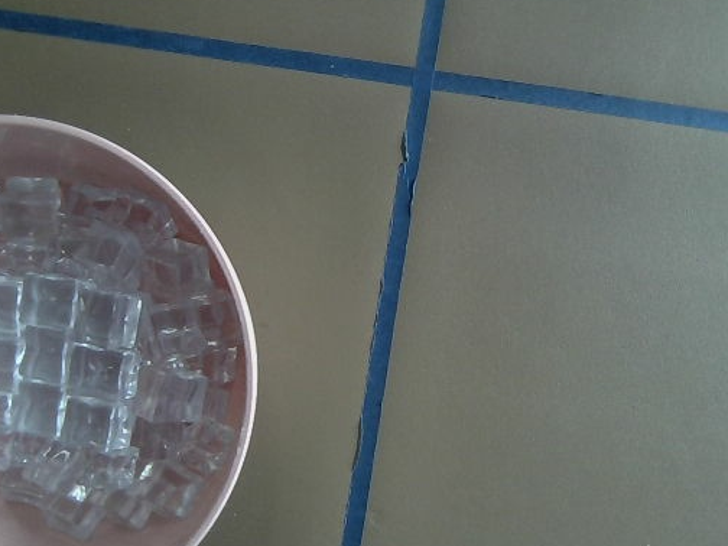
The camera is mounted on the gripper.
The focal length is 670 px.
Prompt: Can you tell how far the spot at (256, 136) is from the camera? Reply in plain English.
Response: I'd say 35.5 centimeters.

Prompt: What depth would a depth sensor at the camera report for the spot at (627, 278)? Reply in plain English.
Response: About 34.3 centimeters.

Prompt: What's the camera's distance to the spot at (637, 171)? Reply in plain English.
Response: Approximately 34.4 centimeters.

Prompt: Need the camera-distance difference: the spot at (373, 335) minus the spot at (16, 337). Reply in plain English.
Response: About 4.8 centimeters further away.

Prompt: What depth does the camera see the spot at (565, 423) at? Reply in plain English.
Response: Somewhere near 34.4 centimeters.

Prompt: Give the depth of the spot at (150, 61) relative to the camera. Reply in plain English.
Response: Roughly 35.9 centimeters from the viewpoint.

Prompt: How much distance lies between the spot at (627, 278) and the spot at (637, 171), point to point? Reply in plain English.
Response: roughly 5.6 centimeters

